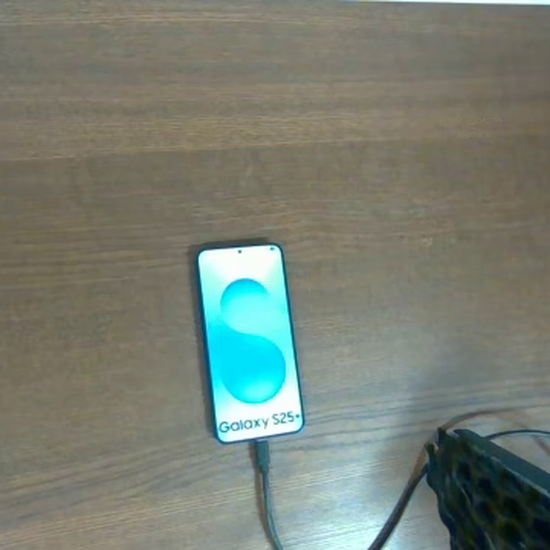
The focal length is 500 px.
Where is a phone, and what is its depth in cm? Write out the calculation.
Position in the image: (245, 303)
Endpoints: (238, 246), (260, 437)
Size in pixels = sqrt((260 - 238)**2 + (437 - 246)**2) = 192 px
True size ~ 15.7 cm
Distance = focal length * true size / size in pixels = 500 * 15.7 / 192 = 40.9 cm
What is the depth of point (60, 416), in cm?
37.7
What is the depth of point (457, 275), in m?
0.47
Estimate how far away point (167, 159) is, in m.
0.42
